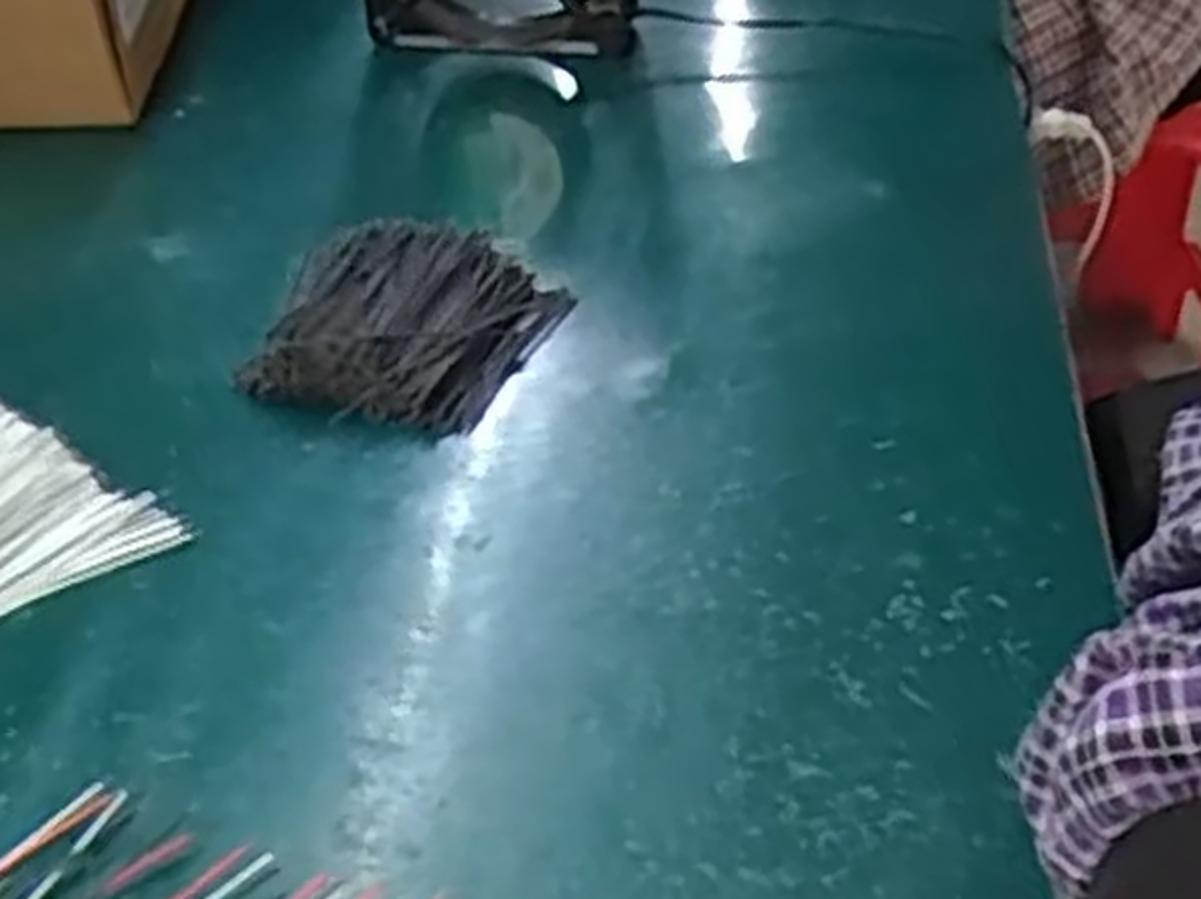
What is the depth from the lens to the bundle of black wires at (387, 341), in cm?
49.2
